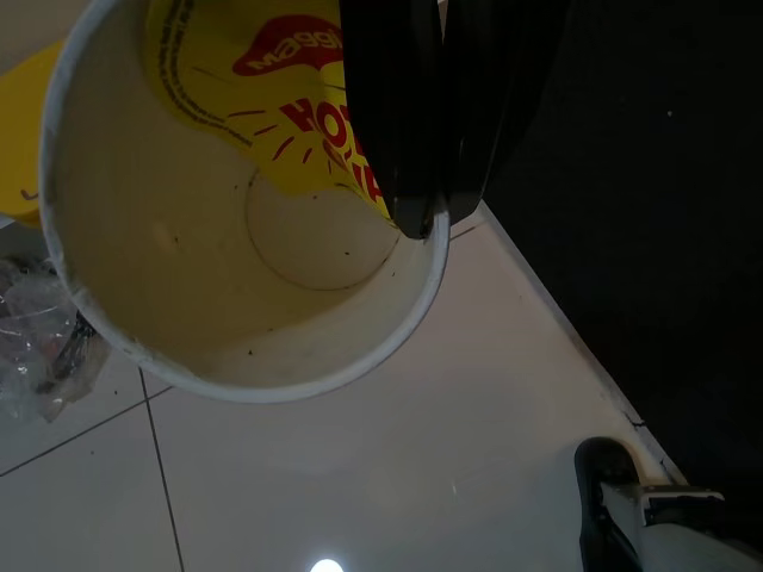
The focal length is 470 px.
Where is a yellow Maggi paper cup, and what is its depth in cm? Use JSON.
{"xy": [244, 291], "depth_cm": 15.0}
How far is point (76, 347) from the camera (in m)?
0.631
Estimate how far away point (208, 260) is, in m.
0.143
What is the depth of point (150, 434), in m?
0.638
